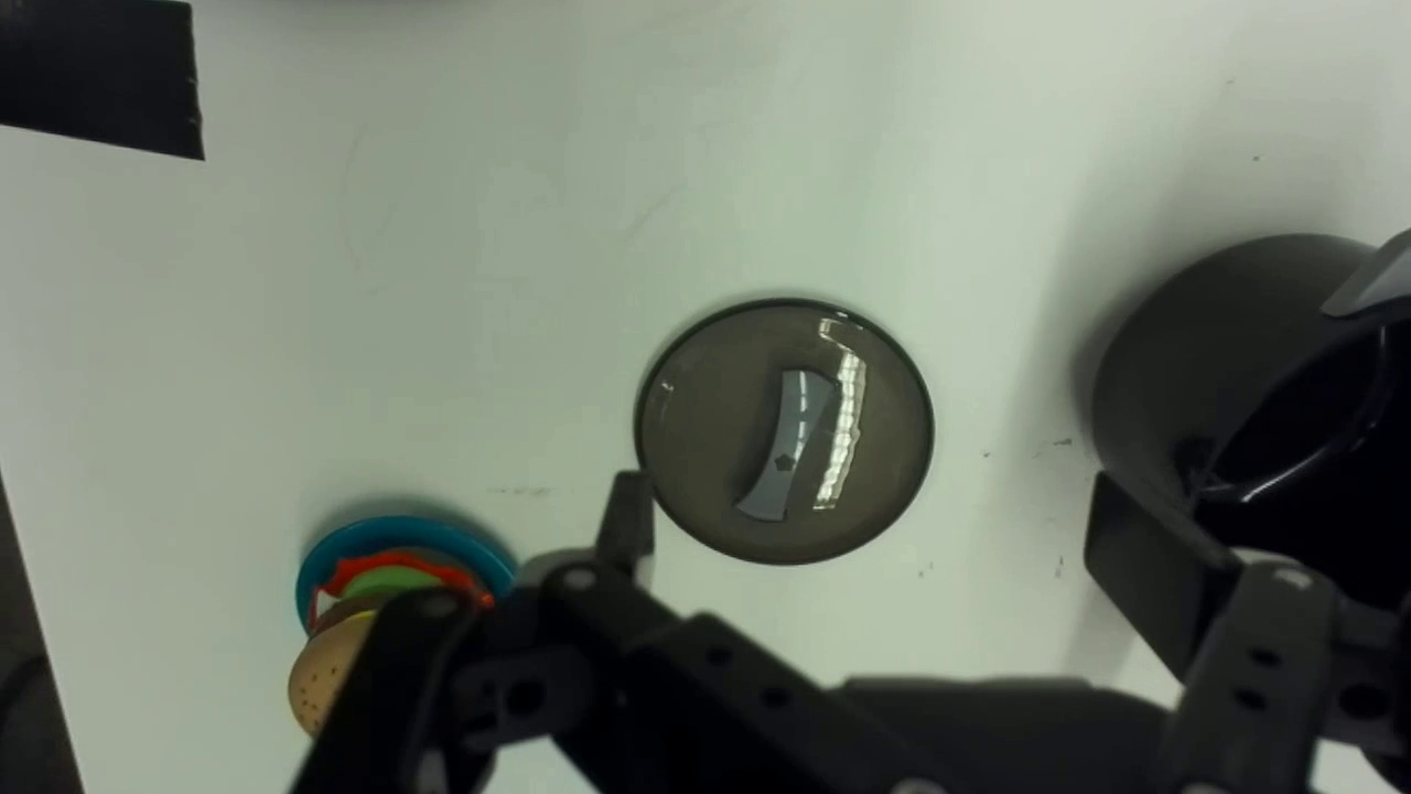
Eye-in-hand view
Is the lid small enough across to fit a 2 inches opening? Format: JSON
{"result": false}

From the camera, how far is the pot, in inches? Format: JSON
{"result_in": 8.9}

